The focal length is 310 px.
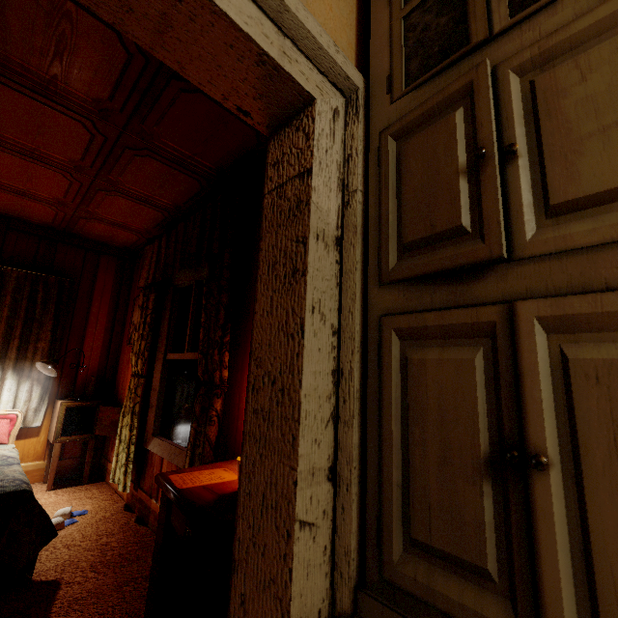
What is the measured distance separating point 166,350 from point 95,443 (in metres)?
1.66

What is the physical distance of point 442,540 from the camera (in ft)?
2.01

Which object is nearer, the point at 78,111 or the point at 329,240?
the point at 329,240

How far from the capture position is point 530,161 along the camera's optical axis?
2.10ft

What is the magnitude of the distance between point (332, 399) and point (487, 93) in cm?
79

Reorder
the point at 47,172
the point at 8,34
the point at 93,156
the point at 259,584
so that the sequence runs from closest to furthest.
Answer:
the point at 259,584 → the point at 8,34 → the point at 93,156 → the point at 47,172

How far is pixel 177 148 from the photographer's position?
229 cm

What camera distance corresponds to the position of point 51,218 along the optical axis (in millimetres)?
3514

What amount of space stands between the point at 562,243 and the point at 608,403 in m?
0.28

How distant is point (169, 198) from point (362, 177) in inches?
103

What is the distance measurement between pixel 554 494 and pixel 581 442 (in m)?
0.10

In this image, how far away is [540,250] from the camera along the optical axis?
0.59 meters

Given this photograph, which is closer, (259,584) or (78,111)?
(259,584)

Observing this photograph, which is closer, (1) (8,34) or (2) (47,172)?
(1) (8,34)

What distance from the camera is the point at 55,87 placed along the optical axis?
1.83 metres

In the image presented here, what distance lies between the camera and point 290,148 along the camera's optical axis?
3.09ft

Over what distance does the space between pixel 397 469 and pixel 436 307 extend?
38cm

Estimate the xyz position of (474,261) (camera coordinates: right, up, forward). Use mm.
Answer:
(345, 100, 644)

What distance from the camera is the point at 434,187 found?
29.4 inches

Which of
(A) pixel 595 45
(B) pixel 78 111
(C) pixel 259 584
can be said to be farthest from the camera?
(B) pixel 78 111

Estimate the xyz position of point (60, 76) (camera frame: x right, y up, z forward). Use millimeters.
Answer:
(-1414, 1320, 1757)

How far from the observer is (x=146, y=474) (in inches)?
112

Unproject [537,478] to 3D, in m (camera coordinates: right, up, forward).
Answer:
(0.39, -0.29, 0.52)
